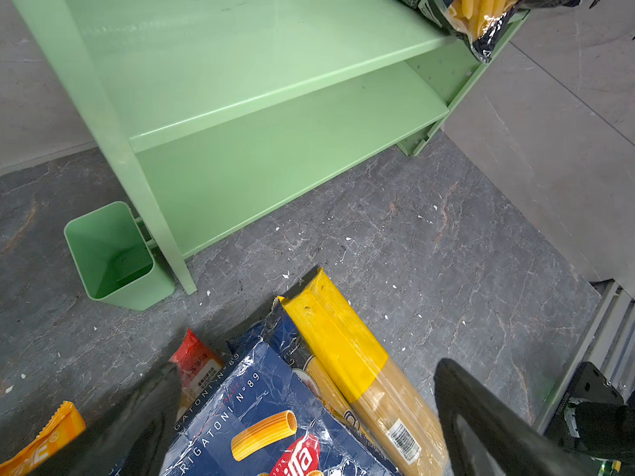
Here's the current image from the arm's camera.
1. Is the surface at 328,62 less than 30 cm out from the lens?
Yes
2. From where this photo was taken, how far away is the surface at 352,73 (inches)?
8.1 in
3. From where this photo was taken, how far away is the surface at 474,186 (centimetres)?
59.3 cm
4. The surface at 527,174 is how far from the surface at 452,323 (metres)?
0.393 m
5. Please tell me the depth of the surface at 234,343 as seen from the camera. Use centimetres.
33.8 cm
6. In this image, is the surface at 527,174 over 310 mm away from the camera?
Yes
